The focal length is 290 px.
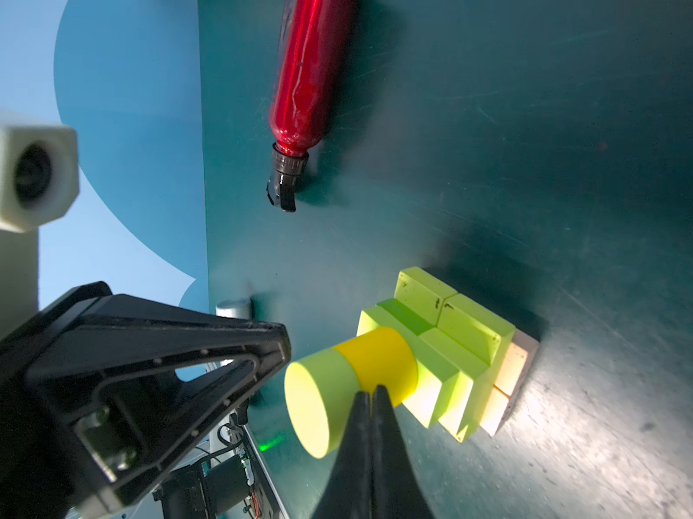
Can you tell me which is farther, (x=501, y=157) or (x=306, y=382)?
(x=501, y=157)

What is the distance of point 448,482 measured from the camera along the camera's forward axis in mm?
193

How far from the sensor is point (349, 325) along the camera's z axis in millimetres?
258

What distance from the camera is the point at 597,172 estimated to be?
10.8cm

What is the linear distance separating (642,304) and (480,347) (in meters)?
0.060

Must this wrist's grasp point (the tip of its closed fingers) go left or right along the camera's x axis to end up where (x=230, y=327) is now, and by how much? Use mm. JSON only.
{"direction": "left", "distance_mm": 52}

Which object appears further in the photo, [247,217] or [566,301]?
[247,217]

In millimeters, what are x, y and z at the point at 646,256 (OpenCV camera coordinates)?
(110, -1, 101)

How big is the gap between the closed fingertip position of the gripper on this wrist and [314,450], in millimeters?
24

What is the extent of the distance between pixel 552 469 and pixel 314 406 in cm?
12.5

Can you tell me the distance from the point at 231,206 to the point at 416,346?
42.7cm

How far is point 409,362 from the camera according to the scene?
0.398 ft

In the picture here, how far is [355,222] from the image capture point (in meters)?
0.231

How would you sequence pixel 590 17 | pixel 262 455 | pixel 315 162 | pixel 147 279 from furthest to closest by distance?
pixel 147 279, pixel 262 455, pixel 315 162, pixel 590 17

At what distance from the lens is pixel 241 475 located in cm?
51.5

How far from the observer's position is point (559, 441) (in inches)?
5.33

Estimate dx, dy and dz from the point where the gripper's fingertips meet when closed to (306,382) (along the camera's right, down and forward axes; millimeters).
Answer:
(-18, -6, 4)

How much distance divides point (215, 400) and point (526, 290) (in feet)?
0.474

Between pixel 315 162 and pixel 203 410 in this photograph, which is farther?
pixel 315 162

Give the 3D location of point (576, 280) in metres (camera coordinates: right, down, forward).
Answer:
(0.098, 0.008, 0.119)

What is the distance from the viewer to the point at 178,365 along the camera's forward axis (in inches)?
4.52

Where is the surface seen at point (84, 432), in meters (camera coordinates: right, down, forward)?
(-0.084, 0.052, 0.104)

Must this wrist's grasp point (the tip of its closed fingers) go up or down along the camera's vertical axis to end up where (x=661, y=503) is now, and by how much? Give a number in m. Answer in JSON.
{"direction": "down", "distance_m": 0.043}

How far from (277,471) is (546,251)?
479 millimetres

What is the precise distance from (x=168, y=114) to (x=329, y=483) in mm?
658

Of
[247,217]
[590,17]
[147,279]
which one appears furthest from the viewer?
[147,279]

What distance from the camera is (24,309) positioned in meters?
0.122
